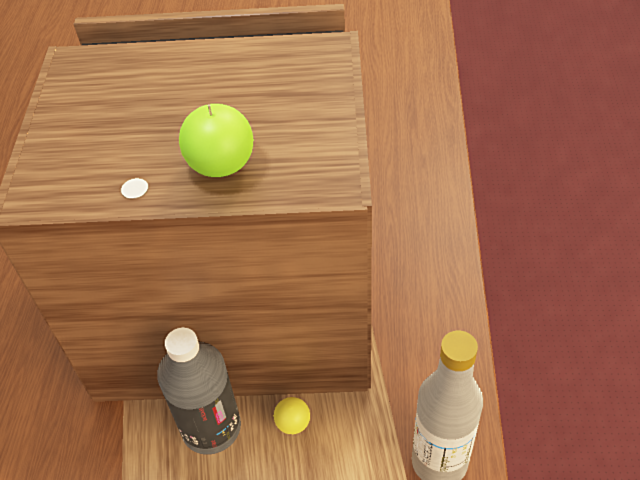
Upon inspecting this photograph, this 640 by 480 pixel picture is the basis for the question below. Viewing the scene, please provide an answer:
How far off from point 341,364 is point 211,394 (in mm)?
153

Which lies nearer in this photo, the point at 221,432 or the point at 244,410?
the point at 221,432

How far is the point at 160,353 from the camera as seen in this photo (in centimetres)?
80.3

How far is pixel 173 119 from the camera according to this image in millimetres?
717

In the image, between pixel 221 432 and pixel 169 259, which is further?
pixel 221 432

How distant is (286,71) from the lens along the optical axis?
75.5cm

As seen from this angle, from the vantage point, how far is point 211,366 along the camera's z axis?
74.3 centimetres

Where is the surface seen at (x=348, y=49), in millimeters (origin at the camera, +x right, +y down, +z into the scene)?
(29, -193, 773)

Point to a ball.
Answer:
[291, 415]

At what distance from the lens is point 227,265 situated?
2.259 feet

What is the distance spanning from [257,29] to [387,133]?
1.140ft

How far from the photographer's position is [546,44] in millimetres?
2403

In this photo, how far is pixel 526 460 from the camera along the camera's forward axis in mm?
1544

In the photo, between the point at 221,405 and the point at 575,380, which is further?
the point at 575,380

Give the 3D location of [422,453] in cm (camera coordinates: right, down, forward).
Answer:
(10.2, 21.2, 76.0)

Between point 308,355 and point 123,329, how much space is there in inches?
7.60

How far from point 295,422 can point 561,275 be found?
1187mm

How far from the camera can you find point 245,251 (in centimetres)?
67.3
